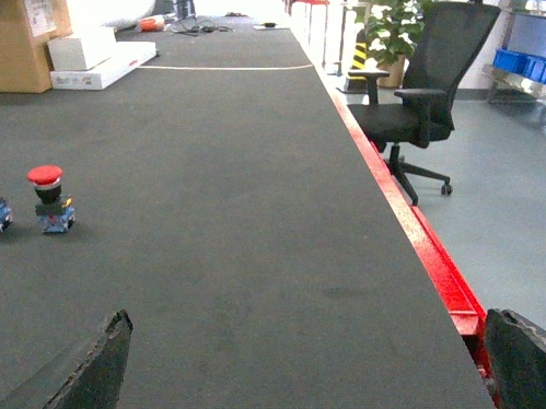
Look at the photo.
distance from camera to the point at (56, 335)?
39.1 centimetres
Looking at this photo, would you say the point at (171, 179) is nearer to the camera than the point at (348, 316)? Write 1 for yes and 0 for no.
0
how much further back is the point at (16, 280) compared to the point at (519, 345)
37.0 centimetres
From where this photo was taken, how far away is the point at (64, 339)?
38.7 centimetres
